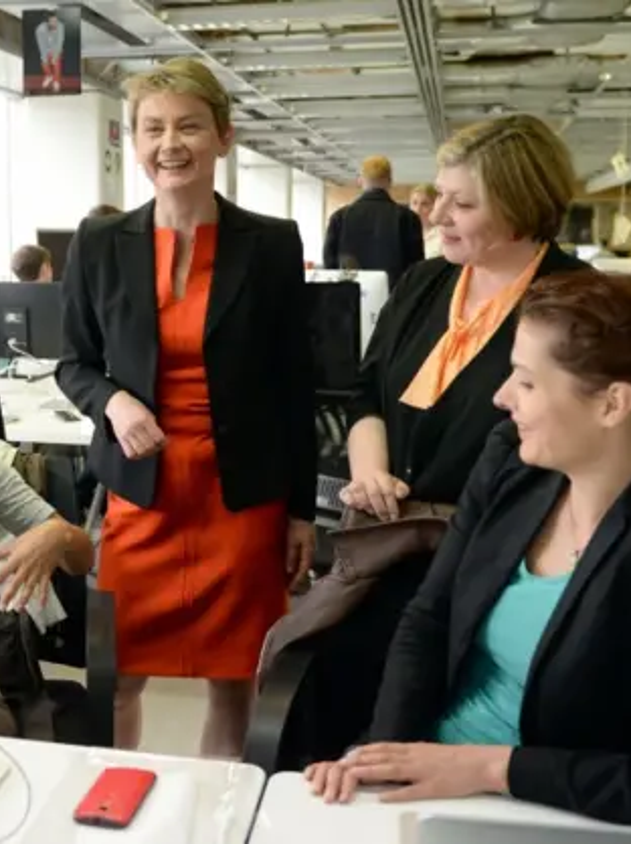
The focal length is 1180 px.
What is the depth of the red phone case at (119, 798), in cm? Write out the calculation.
Opposite edges: (74, 819), (155, 773)
Physical size ≈ 11.2 cm
Size in the image = √((155 − 74)² + (819 − 773)²) = 93 px
Depth = focal length × physical size / size in the image = 1180 × 11.2 / 93 = 142.1 cm
